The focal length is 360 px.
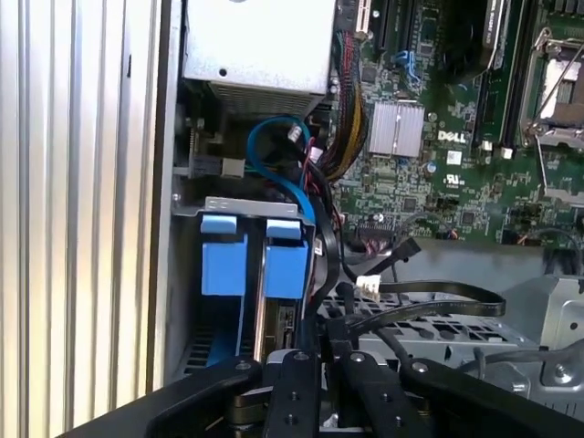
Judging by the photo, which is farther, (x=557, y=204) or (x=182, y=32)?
(x=557, y=204)

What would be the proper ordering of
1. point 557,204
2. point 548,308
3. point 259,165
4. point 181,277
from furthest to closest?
point 557,204 → point 548,308 → point 259,165 → point 181,277

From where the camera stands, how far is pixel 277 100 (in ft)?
0.586

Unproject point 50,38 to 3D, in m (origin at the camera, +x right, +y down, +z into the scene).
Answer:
(-0.196, -0.149, 0.289)

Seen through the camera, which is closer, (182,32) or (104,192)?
(182,32)

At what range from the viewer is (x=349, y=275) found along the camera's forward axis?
0.311 meters

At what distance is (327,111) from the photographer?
291 mm

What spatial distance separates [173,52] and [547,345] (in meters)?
0.310

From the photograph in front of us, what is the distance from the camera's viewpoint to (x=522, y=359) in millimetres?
226

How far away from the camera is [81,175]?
0.306 metres

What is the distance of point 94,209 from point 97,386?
16.6 cm

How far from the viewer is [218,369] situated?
11.1 cm

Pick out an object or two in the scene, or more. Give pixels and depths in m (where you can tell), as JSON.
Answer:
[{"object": "motherboard", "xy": [438, 182], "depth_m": 0.320}, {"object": "disk", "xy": [285, 265], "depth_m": 0.178}, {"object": "white plug", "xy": [367, 286]}]

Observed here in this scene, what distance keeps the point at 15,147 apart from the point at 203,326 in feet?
0.708

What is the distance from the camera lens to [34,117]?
0.968 feet

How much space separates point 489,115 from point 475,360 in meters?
0.196

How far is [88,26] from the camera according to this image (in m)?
0.292

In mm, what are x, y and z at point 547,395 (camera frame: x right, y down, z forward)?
(195, 132, 272)
